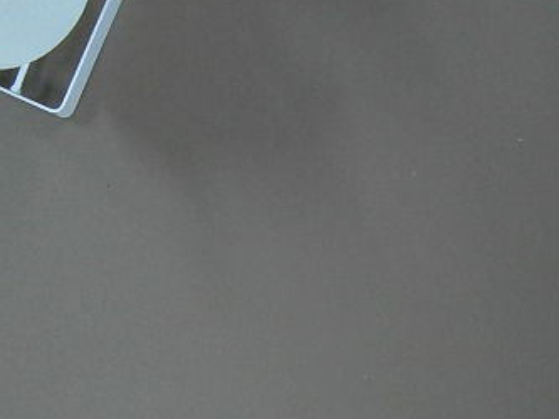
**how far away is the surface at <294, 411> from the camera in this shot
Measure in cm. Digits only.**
38.4

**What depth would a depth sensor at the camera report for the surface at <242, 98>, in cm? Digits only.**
39.8

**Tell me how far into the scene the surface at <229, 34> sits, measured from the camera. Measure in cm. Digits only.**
40.1

